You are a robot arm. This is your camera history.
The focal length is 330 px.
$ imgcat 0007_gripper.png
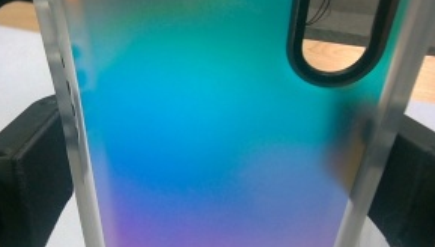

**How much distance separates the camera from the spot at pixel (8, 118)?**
36.0 cm.

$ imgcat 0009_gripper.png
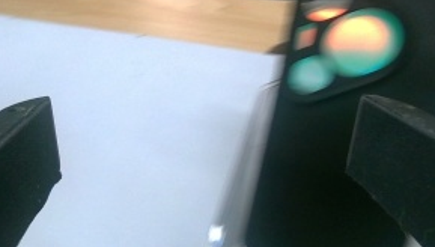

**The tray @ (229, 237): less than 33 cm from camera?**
Yes.

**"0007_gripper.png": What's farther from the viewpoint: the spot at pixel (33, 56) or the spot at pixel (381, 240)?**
The spot at pixel (33, 56).

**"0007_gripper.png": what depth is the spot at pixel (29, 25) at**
51.3 cm.

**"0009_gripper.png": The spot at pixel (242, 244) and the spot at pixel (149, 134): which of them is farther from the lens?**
The spot at pixel (149, 134).

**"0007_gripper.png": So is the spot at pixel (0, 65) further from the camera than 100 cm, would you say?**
No.

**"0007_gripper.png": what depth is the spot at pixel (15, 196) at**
6.5 cm.

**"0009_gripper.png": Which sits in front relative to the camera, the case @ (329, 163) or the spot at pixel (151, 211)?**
The case @ (329, 163).

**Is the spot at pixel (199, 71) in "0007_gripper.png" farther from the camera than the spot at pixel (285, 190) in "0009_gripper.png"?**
No.

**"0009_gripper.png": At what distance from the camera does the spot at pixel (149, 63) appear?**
31.8 cm.

